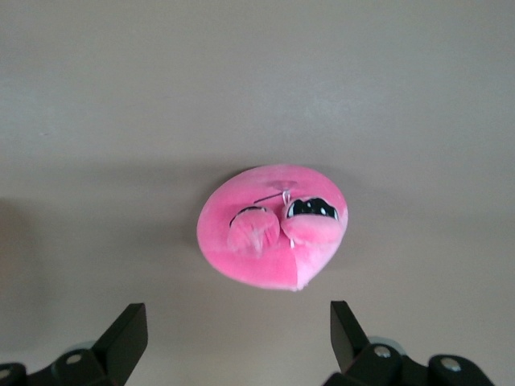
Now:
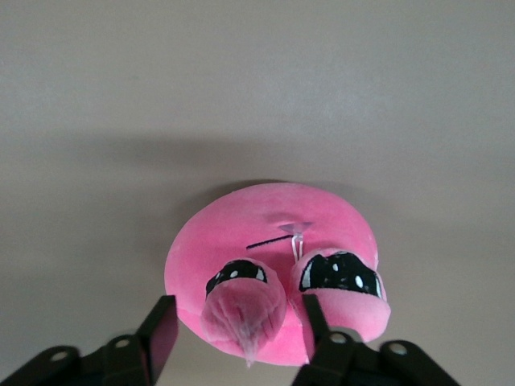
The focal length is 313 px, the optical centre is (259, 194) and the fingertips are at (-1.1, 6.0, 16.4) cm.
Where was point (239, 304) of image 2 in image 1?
[250, 221]
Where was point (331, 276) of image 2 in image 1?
[306, 209]
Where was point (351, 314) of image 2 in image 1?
[316, 227]
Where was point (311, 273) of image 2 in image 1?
[294, 209]
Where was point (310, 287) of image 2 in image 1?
[293, 216]
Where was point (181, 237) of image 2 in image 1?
[208, 203]
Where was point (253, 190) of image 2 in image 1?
[256, 170]
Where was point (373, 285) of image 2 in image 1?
[332, 213]
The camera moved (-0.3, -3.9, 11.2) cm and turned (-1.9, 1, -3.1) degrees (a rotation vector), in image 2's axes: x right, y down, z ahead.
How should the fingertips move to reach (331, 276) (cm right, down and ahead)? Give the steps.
Match in image 1: (306, 209)
Lens distortion: small
Corrected for the turn = (306, 209) rotated by (1.9, -1, 3.1) degrees = (300, 201)
Parallax in y = 201 - 276 = -75 px
Pixels from centre = 201 - 194 = 7 px
Depth = (focal length * move down - pixels from centre * move ahead) / parallax = (313 * (-3.9) - 7 * 11.2) / (-75) = (-1220.7 - 78.4) / (-75) = -1299.1 / (-75) = 17.3 cm
Right of the camera = (x - centre x) * depth / focal length = (331 - 259) * 17.3 / 313 = 4.0 cm
Down from the camera = (y - centre y) * depth / focal length = (276 - 194) * 17.3 / 313 = 4.5 cm
From the fingertips = (right, down, depth) - fingertips = (4.0, 4.5, 17.3) - (-1.1, 6.0, 16.4) = (5.1, -1.5, 0.9) cm
If I closed now, would that point be between the fingertips? no
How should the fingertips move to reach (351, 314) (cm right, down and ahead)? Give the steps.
Match in image 1: (316, 227)
Lens distortion: small
Corrected for the turn = (316, 227) rotated by (1.9, -1, 3.1) degrees = (309, 219)
Parallax in y = 219 - 314 = -95 px
Pixels from centre = 219 - 194 = 25 px
Depth = (focal length * move down - pixels from centre * move ahead) / parallax = (313 * (-3.9) - 25 * 11.2) / (-95) = (-1220.7 - 280) / (-95) = -1500.7 / (-95) = 15.8 cm
Right of the camera ~ 4.7 cm
Down from the camera ~ 6.2 cm
From the fingertips = (right, down, depth) - fingertips = (4.7, 6.2, 15.8) - (-1.1, 6.0, 16.4) = (5.8, 0.2, -0.6) cm
If I closed now, would that point be between the fingertips? no
